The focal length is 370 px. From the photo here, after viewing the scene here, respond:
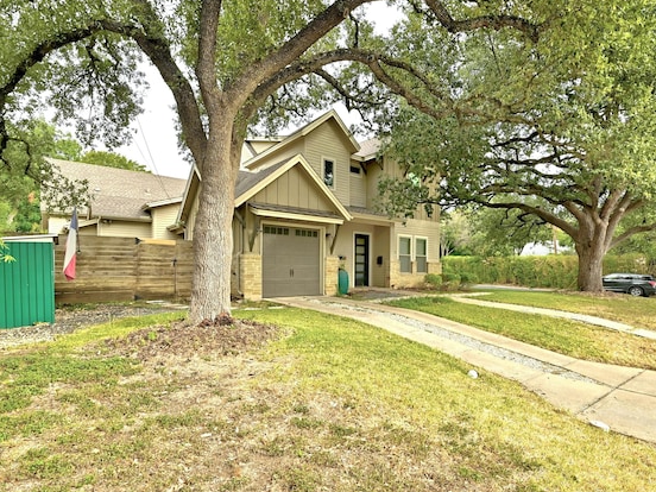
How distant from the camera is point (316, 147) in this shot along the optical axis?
14702 millimetres

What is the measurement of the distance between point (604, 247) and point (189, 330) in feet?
55.0

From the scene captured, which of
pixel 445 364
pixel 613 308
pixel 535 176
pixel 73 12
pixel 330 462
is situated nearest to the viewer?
pixel 330 462

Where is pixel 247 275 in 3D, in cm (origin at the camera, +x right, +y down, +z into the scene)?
(-240, 87, 1114)

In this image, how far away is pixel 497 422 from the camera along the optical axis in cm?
342

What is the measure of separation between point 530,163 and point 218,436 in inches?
594

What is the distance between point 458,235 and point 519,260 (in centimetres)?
1345

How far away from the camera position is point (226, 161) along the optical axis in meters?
6.48

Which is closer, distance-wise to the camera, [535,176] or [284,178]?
[284,178]

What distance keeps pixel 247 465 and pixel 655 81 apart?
13561mm

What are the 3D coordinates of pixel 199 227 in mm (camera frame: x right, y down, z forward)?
(-2192, -315, 6324)

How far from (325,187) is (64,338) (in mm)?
8370

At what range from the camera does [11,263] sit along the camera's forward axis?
267 inches

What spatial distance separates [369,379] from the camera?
4.21 metres

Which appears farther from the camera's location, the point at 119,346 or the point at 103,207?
the point at 103,207

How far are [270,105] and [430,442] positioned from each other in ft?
32.9

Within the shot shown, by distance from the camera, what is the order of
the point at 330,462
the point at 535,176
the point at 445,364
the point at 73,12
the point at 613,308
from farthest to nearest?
the point at 535,176 > the point at 613,308 > the point at 73,12 > the point at 445,364 > the point at 330,462

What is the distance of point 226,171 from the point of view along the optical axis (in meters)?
6.47

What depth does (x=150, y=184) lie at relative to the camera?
20.9 metres

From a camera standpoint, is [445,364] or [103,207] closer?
[445,364]

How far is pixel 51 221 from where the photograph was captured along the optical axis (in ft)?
57.5

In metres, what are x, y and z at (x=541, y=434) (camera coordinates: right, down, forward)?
(1.89, 1.67, 3.27)

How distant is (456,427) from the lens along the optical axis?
326cm
